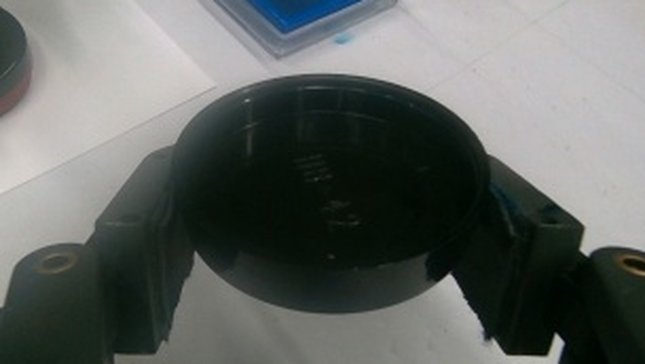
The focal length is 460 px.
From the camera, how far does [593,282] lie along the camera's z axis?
0.226 feet

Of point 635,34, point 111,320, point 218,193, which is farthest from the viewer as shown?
point 635,34

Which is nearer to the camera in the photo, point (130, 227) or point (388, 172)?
point (130, 227)

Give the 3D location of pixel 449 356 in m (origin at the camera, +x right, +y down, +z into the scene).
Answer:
(0.039, 0.054, 0.149)

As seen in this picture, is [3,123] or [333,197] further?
[3,123]

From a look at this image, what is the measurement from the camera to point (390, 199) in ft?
0.338

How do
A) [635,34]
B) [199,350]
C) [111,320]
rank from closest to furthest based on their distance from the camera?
[111,320] < [199,350] < [635,34]

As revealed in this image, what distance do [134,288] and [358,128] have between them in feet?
0.223

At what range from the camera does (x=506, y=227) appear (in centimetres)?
8.0

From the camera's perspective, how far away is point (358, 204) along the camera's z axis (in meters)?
0.102

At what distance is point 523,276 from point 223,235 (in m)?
0.049

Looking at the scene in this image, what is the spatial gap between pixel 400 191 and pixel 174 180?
4.9cm

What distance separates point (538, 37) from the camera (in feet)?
0.867

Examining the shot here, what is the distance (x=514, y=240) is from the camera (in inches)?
3.05

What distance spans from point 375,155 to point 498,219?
38 mm

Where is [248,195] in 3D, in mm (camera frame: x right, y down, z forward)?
(-16, 3, 100)

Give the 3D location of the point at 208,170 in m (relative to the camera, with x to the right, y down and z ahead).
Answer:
(-0.025, -0.003, 0.099)

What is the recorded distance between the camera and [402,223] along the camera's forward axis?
9.8cm

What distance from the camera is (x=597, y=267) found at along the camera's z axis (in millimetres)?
69

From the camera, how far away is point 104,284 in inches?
2.49

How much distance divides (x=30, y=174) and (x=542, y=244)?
0.146 meters

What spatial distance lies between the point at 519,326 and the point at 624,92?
0.747 feet

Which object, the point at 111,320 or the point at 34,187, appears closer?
the point at 111,320
